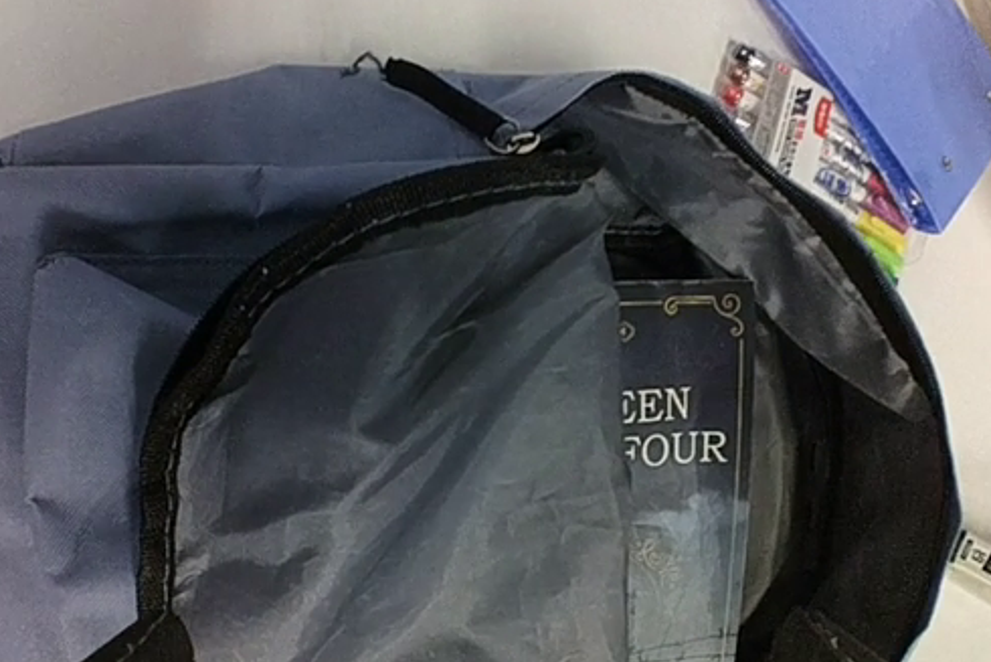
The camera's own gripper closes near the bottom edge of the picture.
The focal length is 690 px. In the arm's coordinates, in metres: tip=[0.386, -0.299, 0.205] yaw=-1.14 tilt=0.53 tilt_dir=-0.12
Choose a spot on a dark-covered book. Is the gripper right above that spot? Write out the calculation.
Dark-covered book: pixel (680, 501)
Going straight down, the gripper lands at: (393, 496)
Offset right in the image ≈ 0.131 m
Offset up in the image ≈ -0.031 m
Image right, in the arm's axes = (cos(yaw), sin(yaw)) = (cos(-1.14), sin(-1.14)) = (0.418, -0.909)
Image up, in the arm's axes = (-sin(yaw), cos(yaw)) = (0.909, 0.418)
Move = offset right × image right + offset up × image up = 0.131 × (0.418, -0.909) + (-0.031) × (0.909, 0.418) = (0.027, -0.132) m
New position = tip + move = (0.386, -0.299) + (0.027, -0.132) = (0.413, -0.431) m
Distance to move = √(0.027² + (-0.132)²) = 0.135 m
Lined up (within 0.02 m)? 0.135 ≥ 0.02, so no
